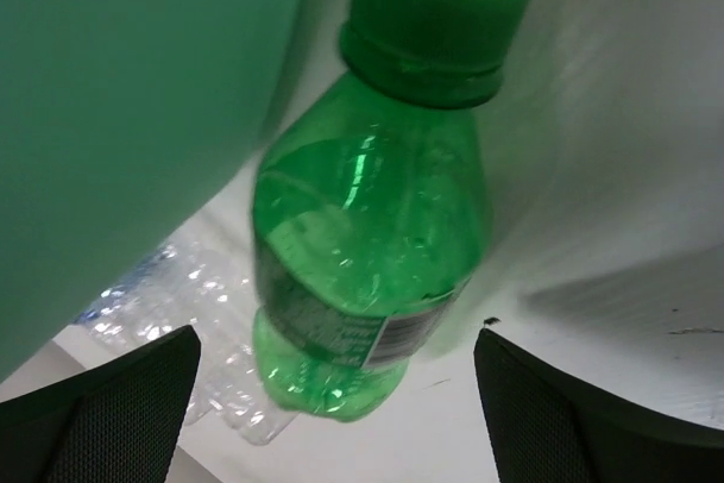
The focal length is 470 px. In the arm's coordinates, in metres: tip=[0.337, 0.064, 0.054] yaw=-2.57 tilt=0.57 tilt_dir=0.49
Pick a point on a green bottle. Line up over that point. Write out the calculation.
Green bottle: pixel (372, 209)
Spot straight below the gripper: (404, 255)
Error right in the picture ≈ 0.010 m (measured in the arm's xy plane; from this camera angle, the point appears left of the landing spot)
Error up in the picture ≈ 0.054 m
Picture right, in the arm's axes = (cos(yaw), sin(yaw)) = (cos(-2.57), sin(-2.57)) = (-0.841, -0.541)
Picture up, in the arm's axes = (-sin(yaw), cos(yaw)) = (0.541, -0.841)
Move = error right · picture right + error up · picture up = 0.010 · (-0.841, -0.541) + 0.054 · (0.541, -0.841) = (0.021, -0.051) m
Target = tip + move = (0.337, 0.064) + (0.021, -0.051) = (0.358, 0.013) m
Distance to move = √(0.021² + (-0.051)²) = 0.055 m
Lined up to begin with (within 0.02 m)? 0.055 ≥ 0.02, so no
